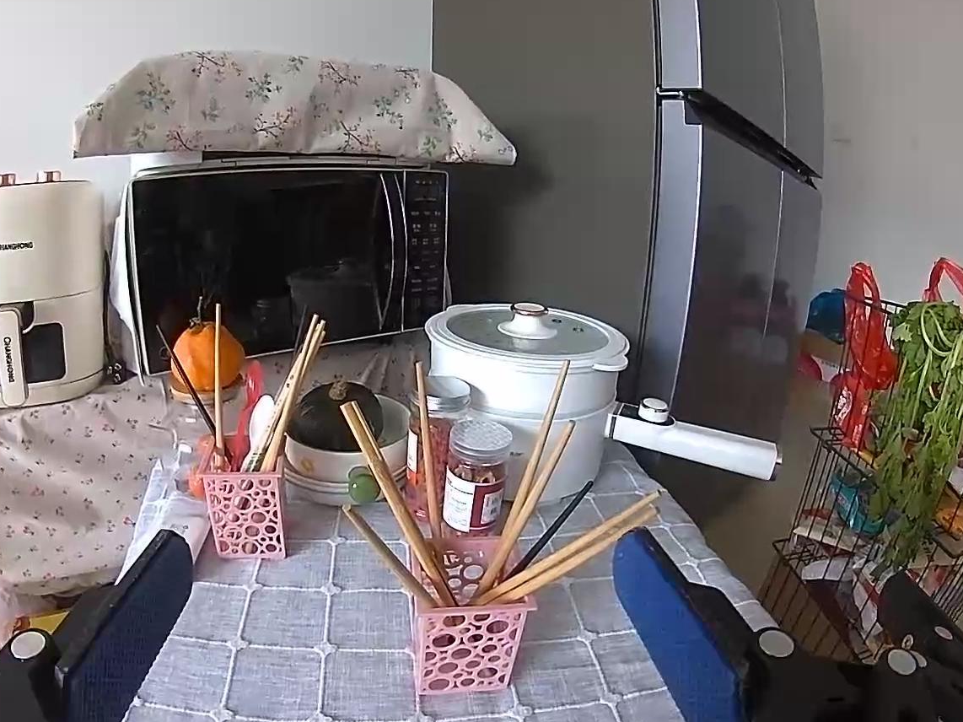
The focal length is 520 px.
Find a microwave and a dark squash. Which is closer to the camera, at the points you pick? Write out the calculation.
Microwave: at (347, 241), depth ≈ 67.7 cm
Dark squash: at (319, 423), depth ≈ 55.3 cm
Comparison: 55.3 < 67.7
Closer to the camera: dark squash
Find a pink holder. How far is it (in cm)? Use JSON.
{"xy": [244, 503], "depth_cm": 44.6}
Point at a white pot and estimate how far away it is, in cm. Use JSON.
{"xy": [506, 352], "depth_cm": 50.7}
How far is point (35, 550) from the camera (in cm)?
55.6
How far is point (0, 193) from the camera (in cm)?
45.5
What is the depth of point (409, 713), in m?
0.319
